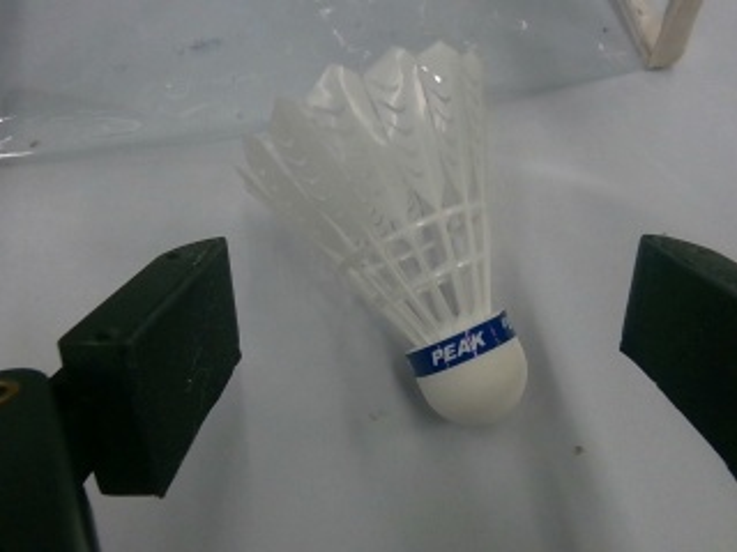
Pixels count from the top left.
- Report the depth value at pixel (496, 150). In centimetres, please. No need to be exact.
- Around 16 cm.
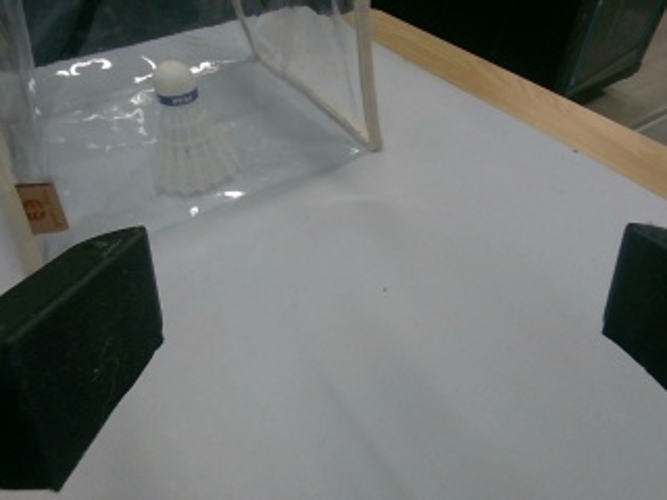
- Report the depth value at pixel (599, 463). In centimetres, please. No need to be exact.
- Around 19 cm.
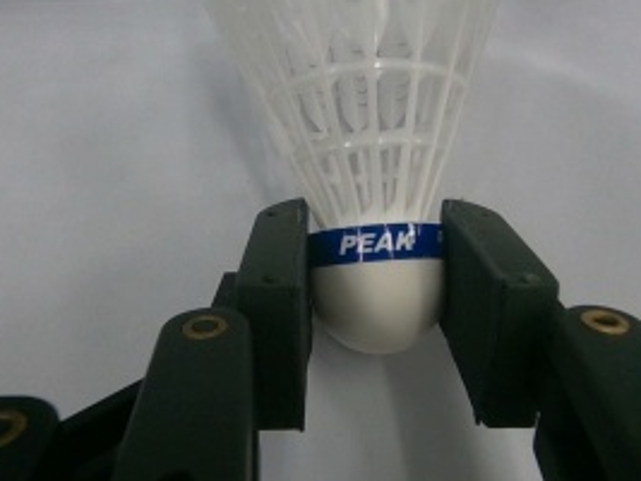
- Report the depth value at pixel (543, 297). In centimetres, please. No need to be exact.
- Around 7 cm.
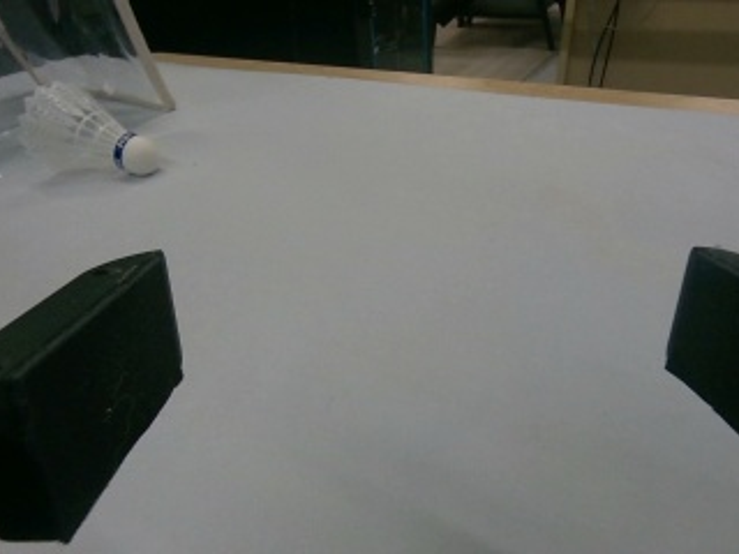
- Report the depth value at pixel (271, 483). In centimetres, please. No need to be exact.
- Around 16 cm.
